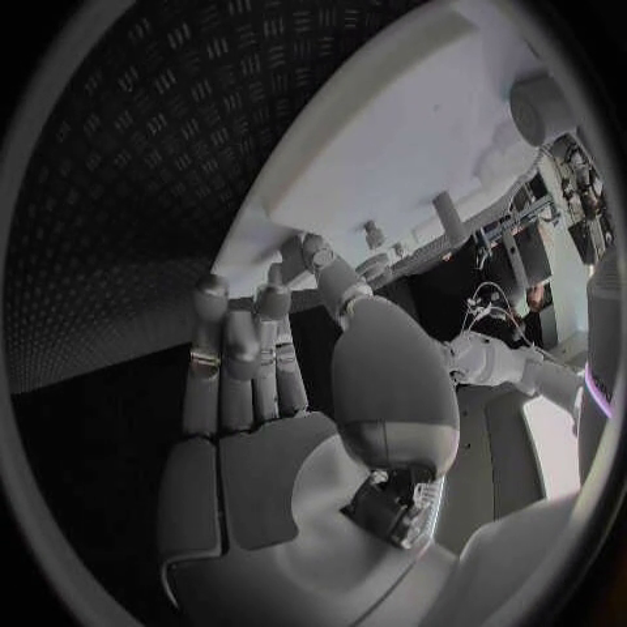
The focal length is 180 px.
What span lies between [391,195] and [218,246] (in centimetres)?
11.1

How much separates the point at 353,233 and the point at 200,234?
0.102 meters

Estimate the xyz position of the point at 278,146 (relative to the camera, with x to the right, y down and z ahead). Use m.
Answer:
(-0.012, -0.056, 0.061)

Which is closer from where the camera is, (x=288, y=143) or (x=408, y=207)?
(x=288, y=143)

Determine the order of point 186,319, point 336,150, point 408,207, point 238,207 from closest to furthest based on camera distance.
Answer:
point 336,150, point 238,207, point 408,207, point 186,319

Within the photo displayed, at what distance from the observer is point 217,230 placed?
0.295ft

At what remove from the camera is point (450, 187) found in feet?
0.325

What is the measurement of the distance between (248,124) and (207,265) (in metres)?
0.086

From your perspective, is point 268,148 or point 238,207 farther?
point 238,207

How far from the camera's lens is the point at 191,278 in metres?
0.115

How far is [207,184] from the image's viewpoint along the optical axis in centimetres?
6.2

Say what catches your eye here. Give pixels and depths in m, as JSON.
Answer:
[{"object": "board", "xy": [380, 143], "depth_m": 0.053}]

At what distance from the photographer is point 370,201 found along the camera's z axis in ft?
0.295

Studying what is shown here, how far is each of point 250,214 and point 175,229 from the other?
41mm

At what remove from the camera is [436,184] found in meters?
0.092

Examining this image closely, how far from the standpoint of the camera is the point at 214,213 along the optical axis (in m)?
0.079

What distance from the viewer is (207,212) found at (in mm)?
75

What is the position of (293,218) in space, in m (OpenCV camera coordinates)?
(-0.007, -0.036, 0.080)
